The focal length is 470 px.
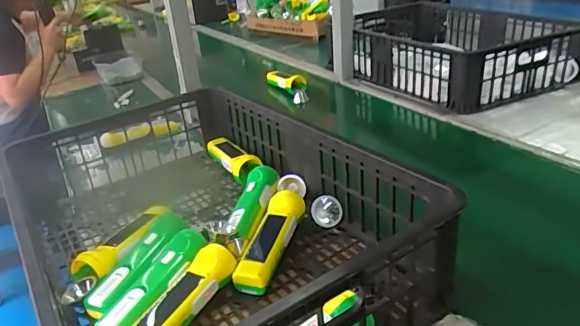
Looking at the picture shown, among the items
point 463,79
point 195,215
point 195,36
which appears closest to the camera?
point 195,215

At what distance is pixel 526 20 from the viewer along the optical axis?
1.253 meters

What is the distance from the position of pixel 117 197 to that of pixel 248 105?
0.286 m

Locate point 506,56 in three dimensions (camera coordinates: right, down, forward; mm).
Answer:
(459, -227, 1008)

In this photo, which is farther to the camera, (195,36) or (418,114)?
(195,36)

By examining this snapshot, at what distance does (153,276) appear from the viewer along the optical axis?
1.793 ft

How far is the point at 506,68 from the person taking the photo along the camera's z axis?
3.360 feet

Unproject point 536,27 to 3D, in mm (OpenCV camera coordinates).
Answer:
(636, -352, 1232)

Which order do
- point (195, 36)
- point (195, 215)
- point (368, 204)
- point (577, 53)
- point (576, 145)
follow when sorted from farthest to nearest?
point (195, 36)
point (577, 53)
point (576, 145)
point (195, 215)
point (368, 204)

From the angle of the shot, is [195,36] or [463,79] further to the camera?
[195,36]

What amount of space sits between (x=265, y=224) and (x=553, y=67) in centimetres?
84.9

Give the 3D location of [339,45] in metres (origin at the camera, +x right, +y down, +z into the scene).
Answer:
(0.139, -0.335, 1.329)

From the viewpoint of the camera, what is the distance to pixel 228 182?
82.3 centimetres

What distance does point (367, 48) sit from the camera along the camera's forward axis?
1283 mm

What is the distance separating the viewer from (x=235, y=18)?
2.443m

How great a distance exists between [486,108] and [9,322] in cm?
178.3

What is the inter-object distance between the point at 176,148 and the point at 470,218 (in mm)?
619

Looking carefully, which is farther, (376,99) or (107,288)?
(376,99)

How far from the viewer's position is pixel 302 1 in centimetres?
184.7

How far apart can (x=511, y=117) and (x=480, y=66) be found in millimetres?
124

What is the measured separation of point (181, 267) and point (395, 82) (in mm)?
821

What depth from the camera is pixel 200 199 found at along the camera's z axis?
30.74 inches

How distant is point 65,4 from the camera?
255.1cm
